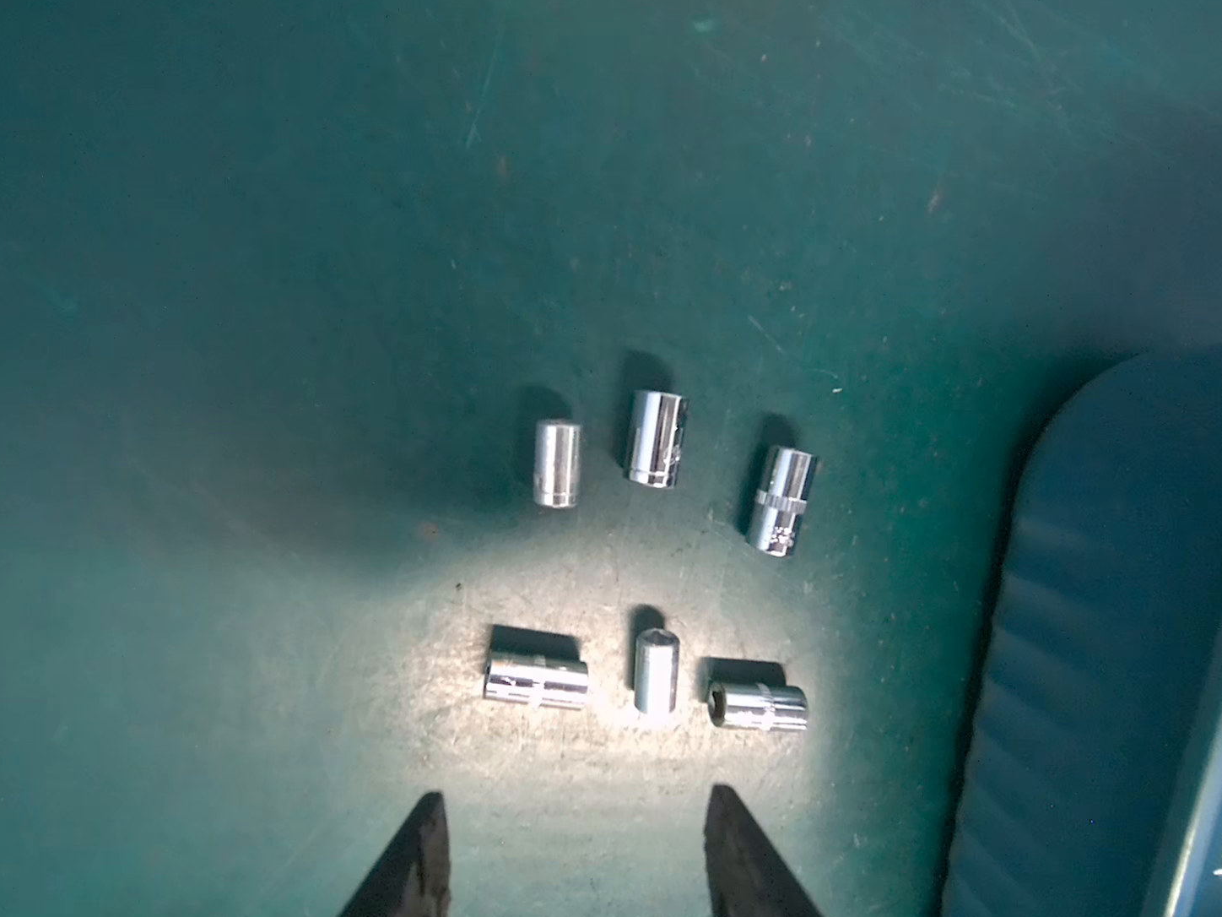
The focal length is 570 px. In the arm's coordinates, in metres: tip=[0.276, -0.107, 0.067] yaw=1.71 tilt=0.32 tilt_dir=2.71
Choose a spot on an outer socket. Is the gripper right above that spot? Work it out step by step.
Outer socket: at (747, 706)
Spot straight below the gripper: (543, 617)
Gap right in the image ~ 0.053 m
Gap up in the image ~ -0.024 m
Image right, in the arm's axes = (cos(yaw), sin(yaw)) = (cos(1.71), sin(1.71)) = (-0.139, 0.990)
Image up, in the arm's axes = (-sin(yaw), cos(yaw)) = (-0.990, -0.139)
Move = gap right * image right + gap up * image up = 0.053 * (-0.139, 0.990) + (-0.024) * (-0.990, -0.139) = (0.016, 0.056) m
Goal = tip + move = (0.276, -0.107) + (0.016, 0.056) = (0.292, -0.051) m
Distance to move = sqrt(0.016**2 + 0.056**2) = 0.058 m
Lined up (within 0.02 m)? 0.058 >= 0.02, so no
